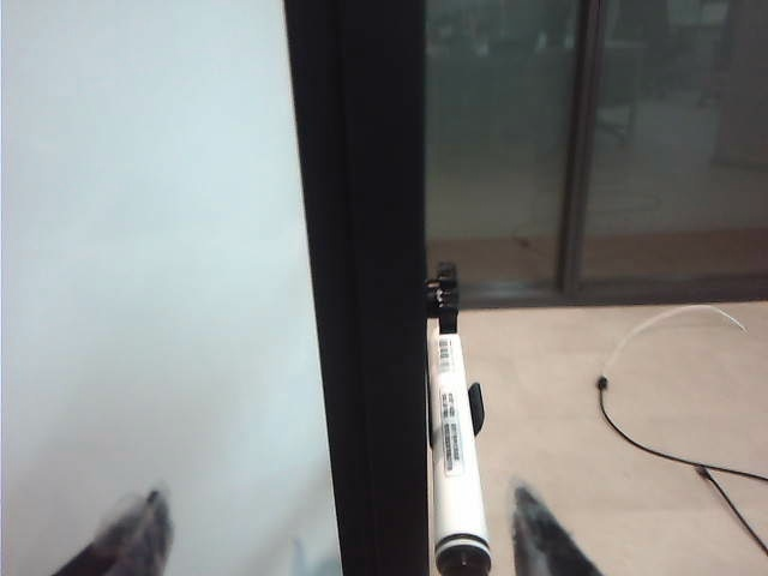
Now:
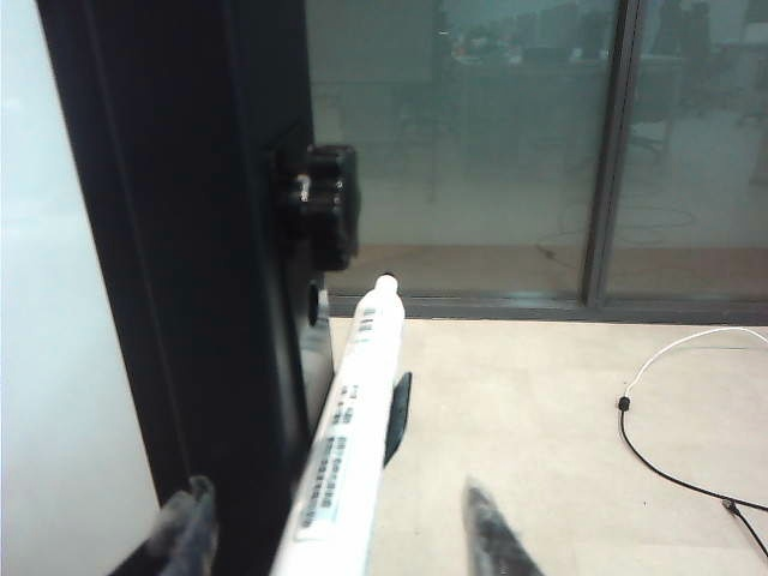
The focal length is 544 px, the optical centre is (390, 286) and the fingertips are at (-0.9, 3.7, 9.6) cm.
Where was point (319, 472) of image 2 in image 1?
[446, 443]
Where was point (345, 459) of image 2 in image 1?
[458, 435]
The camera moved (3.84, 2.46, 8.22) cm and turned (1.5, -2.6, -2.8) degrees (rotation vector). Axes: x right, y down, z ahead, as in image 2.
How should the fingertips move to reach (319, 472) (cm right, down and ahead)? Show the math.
Same point in image 1: (446, 443)
Lens distortion: small
With the camera's turn undone = (446, 443) rotated by (-1.5, 2.6, 2.8) degrees = (463, 463)
Parallax in x = 463 - 319 = 144 px
Pixels from centre = 463 - 390 = 73 px
Depth = (focal length * move right - pixels from centre * move ahead) / parallax = (544 * 3.84 - 73 * 8.22) / 144 = (2088.96 - 600.06) / 144 = 1488.9 / 144 = 10.3 cm
Right of the camera = (x - centre x) * depth / focal length = (319 - 390) * 10.3 / 544 = -1.3 cm
Down from the camera = (y - centre y) * depth / focal length = (472 - 286) * 10.3 / 544 = 3.5 cm
Offset = (right, down, depth) - fingertips = (-1.3, 3.5, 10.3) - (-0.9, 3.7, 9.6) = (-0.4, -0.2, 0.7) cm
Would the fingertips close on that exact spot? maybe
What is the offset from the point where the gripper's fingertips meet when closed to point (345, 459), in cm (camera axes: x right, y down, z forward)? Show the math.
Same point in image 1: (458, 435)
Lens distortion: small
With the camera's turn undone = (458, 435) rotated by (-1.5, 2.6, 2.8) degrees = (476, 455)
Parallax in x = 476 - 345 = 131 px
Pixels from centre = 476 - 390 = 86 px
Depth = (focal length * move right - pixels from centre * move ahead) / parallax = (544 * 3.84 - 86 * 8.22) / 131 = (2088.96 - 706.92) / 131 = 1382.04 / 131 = 10.5 cm
Right of the camera = (x - centre x) * depth / focal length = (345 - 390) * 10.5 / 544 = -0.9 cm
Down from the camera = (y - centre y) * depth / focal length = (459 - 286) * 10.5 / 544 = 3.3 cm
Offset = (right, down, depth) - fingertips = (-0.9, 3.3, 10.5) - (-0.9, 3.7, 9.6) = (0.0, -0.4, 0.9) cm
Would the fingertips close on that exact spot? maybe
